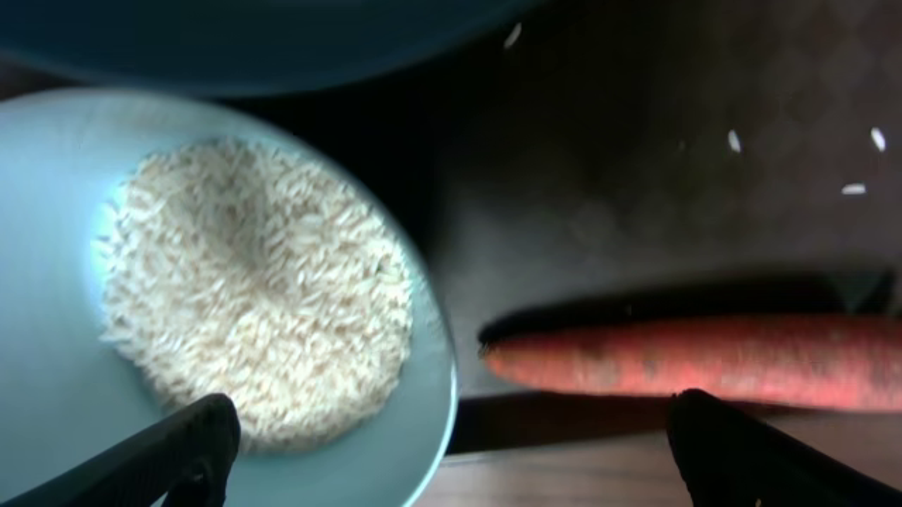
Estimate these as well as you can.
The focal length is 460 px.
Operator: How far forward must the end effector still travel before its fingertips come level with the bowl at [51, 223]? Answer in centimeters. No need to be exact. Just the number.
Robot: 4
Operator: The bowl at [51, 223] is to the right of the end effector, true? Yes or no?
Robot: no
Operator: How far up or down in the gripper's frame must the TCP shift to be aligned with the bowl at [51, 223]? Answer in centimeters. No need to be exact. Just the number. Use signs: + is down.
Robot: -3
